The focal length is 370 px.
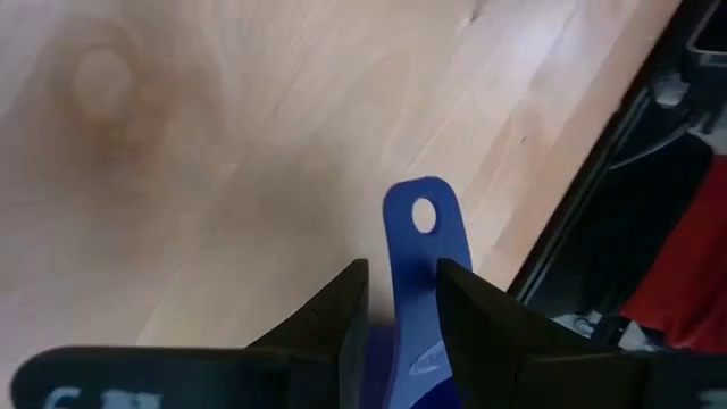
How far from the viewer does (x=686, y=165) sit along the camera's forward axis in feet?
1.52

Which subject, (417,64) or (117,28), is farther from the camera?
(417,64)

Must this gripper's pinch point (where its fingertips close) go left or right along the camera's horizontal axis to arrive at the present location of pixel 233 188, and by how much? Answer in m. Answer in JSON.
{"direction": "left", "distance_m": 0.050}

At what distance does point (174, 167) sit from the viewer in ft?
0.32

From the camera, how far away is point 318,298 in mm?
78

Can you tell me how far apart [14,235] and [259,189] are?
58 mm

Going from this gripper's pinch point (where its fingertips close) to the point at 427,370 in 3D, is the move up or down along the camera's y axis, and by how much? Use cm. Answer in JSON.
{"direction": "down", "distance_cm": 3.2}

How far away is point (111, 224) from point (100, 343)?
0.114ft

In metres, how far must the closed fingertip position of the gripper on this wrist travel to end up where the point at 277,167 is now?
0.05

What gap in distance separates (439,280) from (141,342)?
88 millimetres

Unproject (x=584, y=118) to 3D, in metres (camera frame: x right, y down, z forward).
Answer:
(0.138, -0.057, 0.232)

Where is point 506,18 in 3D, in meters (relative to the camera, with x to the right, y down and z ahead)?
(0.063, -0.085, 0.164)

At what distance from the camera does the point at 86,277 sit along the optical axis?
9.2 cm

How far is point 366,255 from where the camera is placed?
15.7 cm

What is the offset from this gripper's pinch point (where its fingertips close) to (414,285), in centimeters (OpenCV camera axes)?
(0.4, 0.4, 0.2)

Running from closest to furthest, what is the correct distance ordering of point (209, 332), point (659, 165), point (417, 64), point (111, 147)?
point (111, 147) → point (209, 332) → point (417, 64) → point (659, 165)

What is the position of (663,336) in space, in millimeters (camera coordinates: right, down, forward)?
(441, 191, 539)

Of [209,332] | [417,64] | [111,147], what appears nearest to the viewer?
[111,147]

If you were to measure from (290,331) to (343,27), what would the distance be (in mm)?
95

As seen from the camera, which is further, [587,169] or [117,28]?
[587,169]

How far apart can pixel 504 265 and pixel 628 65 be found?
0.15 metres

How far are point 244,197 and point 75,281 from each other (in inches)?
1.85

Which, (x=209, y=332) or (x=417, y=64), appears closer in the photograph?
(x=209, y=332)

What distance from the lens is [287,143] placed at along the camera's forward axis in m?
0.12

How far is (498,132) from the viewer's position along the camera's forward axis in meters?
0.19

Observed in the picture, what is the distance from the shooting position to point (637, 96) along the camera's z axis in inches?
9.35

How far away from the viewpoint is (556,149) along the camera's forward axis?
0.752 ft
